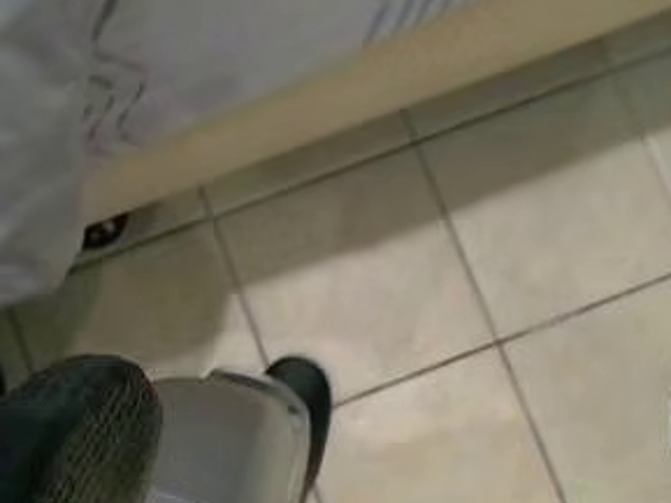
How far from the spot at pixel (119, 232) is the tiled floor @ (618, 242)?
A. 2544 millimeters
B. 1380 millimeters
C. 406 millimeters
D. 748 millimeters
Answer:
C
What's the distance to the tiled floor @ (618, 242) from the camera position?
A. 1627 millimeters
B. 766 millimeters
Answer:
B
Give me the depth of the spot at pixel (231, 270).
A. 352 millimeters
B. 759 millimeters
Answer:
B
